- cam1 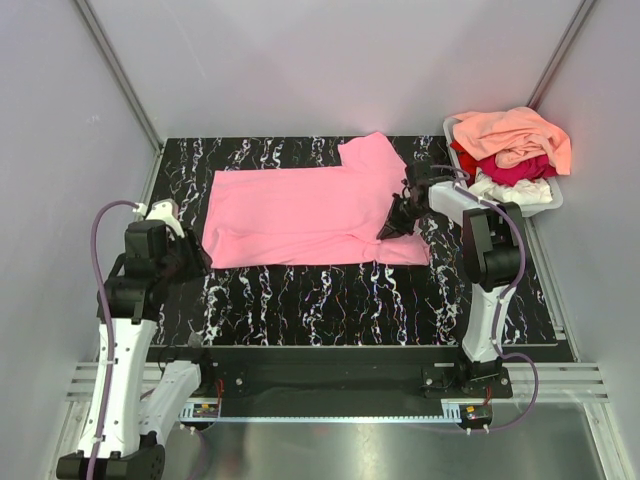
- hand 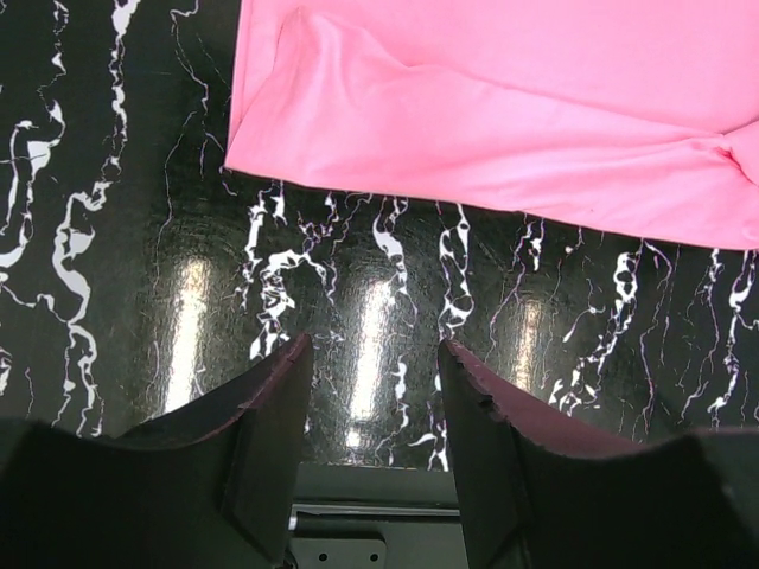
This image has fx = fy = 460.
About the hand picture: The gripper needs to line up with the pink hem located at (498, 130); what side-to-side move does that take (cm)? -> right by 9.4 centimeters
